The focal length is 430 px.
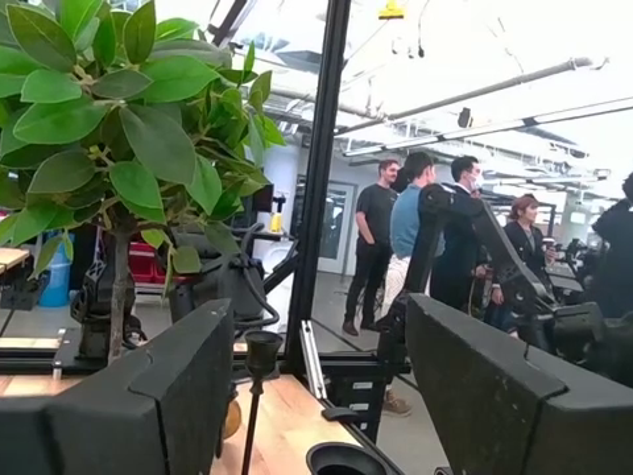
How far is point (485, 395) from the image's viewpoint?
74 millimetres

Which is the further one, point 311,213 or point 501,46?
point 501,46

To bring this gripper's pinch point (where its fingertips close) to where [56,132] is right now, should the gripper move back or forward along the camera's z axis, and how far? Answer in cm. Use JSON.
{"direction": "forward", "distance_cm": 6.6}

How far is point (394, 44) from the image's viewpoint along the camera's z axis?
3.81 meters

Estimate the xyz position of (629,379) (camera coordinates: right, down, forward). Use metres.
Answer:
(0.380, 0.173, 0.544)

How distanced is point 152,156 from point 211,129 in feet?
0.24

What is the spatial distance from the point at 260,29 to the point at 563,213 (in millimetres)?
3534

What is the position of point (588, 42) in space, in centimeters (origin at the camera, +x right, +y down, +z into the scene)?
(204.8, -147.2, 337.9)

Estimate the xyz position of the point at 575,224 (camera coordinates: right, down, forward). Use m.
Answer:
(2.648, -0.128, 4.573)

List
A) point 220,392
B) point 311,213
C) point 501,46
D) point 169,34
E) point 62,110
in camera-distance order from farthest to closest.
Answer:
point 501,46 → point 311,213 → point 169,34 → point 62,110 → point 220,392

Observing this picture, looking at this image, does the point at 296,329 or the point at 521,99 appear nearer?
the point at 296,329

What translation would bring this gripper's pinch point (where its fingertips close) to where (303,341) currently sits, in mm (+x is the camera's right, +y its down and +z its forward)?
(-27, 175, 693)

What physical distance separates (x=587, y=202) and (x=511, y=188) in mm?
744

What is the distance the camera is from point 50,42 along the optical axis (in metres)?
0.19

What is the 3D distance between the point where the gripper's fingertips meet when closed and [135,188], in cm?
13.6

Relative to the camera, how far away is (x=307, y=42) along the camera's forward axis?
3.87 metres

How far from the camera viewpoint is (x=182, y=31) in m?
0.24

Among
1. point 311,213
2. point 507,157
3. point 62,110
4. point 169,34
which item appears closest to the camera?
point 62,110

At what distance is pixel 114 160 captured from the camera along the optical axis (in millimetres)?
214

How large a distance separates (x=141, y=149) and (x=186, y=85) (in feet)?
0.13

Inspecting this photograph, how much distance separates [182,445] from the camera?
0.220 ft

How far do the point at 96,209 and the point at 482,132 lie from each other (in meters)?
4.91

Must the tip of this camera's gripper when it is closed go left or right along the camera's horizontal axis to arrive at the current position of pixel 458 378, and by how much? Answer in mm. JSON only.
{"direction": "right", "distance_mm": 25}

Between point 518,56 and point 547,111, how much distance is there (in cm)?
80.7

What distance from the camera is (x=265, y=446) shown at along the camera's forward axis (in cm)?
55.1

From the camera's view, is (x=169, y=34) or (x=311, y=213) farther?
(x=311, y=213)

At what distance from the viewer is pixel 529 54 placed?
361.1cm
